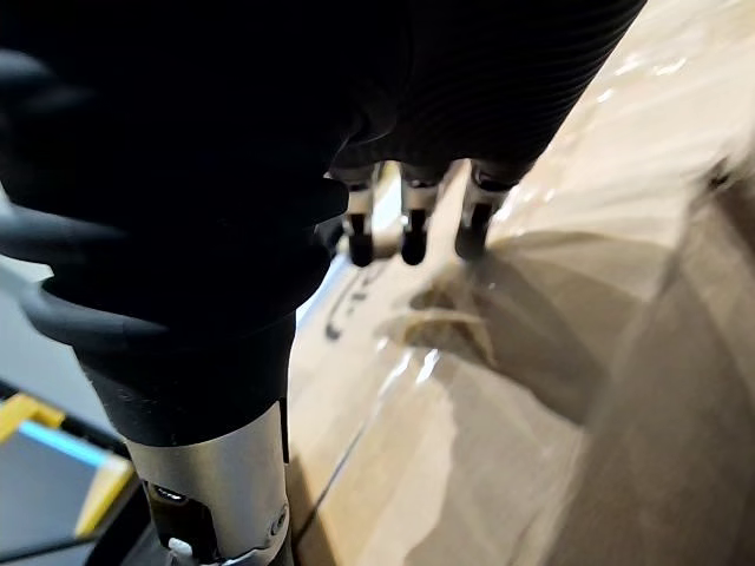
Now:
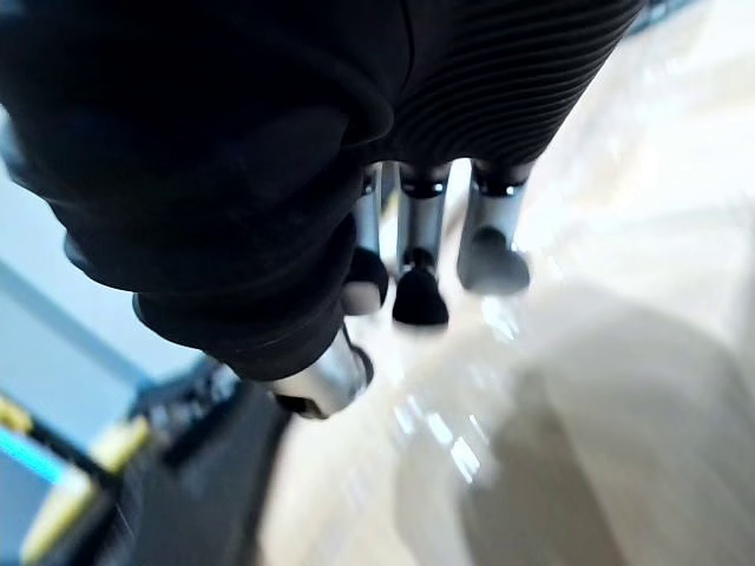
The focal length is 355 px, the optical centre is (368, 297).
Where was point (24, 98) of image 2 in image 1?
on the gripper
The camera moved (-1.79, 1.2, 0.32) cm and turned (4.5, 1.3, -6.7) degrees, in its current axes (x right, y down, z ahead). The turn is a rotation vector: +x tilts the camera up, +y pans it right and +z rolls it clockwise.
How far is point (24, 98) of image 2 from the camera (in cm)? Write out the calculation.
Match in image 1: it moves with the camera, so can't triangulate
Depth by eye ≈ 3.8 cm
